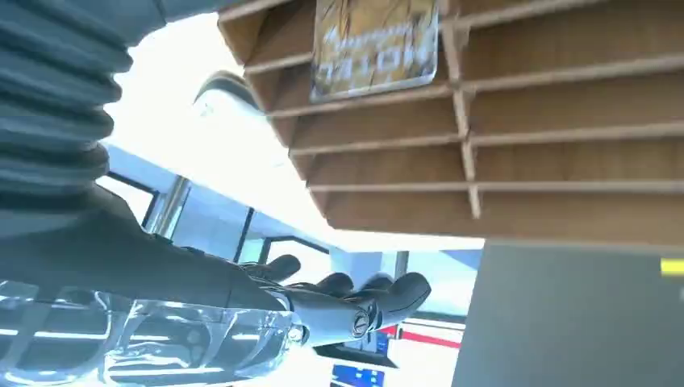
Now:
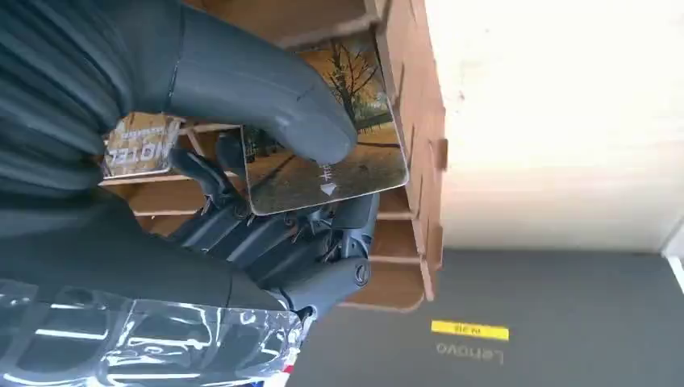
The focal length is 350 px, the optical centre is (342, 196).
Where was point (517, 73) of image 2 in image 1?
out of view
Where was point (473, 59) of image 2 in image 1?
out of view
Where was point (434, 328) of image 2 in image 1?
[665, 269]
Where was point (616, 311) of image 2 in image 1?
out of view
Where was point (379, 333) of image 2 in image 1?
[576, 281]
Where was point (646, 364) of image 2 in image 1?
out of view
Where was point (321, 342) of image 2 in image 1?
[495, 295]
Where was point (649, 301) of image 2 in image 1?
out of view
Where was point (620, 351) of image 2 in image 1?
out of view
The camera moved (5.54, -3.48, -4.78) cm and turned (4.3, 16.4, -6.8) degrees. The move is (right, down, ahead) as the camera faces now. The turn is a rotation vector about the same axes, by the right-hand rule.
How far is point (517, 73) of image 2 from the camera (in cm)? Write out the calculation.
In image 1: out of view, so can't triangulate
Depth ≈ 20.6 cm
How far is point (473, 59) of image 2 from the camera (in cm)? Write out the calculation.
In image 1: out of view, so can't triangulate
Depth ≈ 20.3 cm
